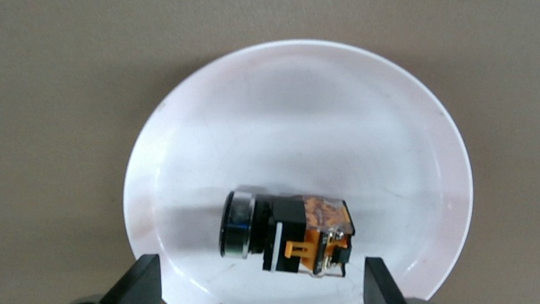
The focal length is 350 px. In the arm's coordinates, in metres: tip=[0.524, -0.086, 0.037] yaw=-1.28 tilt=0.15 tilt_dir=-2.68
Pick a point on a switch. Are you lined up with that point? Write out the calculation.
Switch: at (288, 232)
Where the gripper would land: (265, 257)
Error right in the picture: about 0.011 m
Error up in the picture: about 0.012 m
Picture right, in the arm's axes = (cos(yaw), sin(yaw)) = (cos(-1.28), sin(-1.28)) = (0.287, -0.958)
Picture up, in the arm's axes = (-sin(yaw), cos(yaw)) = (0.958, 0.287)
Move = error right * picture right + error up * picture up = 0.011 * (0.287, -0.958) + 0.012 * (0.958, 0.287) = (0.015, -0.007) m
Goal = tip + move = (0.524, -0.086) + (0.015, -0.007) = (0.539, -0.093) m
Length of the move = sqrt(0.015^2 + (-0.007)^2) = 0.017 m
Lined up (within 0.02 m)? 0.017 < 0.02, so yes
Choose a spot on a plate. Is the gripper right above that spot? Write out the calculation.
Plate: at (358, 130)
Where the gripper would land: (265, 257)
Error right in the picture: about 0.052 m
Error up in the picture: about 0.054 m
Picture right, in the arm's axes = (cos(yaw), sin(yaw)) = (cos(-1.28), sin(-1.28)) = (0.287, -0.958)
Picture up, in the arm's axes = (-sin(yaw), cos(yaw)) = (0.958, 0.287)
Move = error right * picture right + error up * picture up = 0.052 * (0.287, -0.958) + 0.054 * (0.958, 0.287) = (0.067, -0.034) m
Goal = tip + move = (0.524, -0.086) + (0.067, -0.034) = (0.591, -0.120) m
Length of the move = sqrt(0.067^2 + (-0.034)^2) = 0.075 m
Lined up (within 0.02 m)? 0.075 >= 0.02, so no
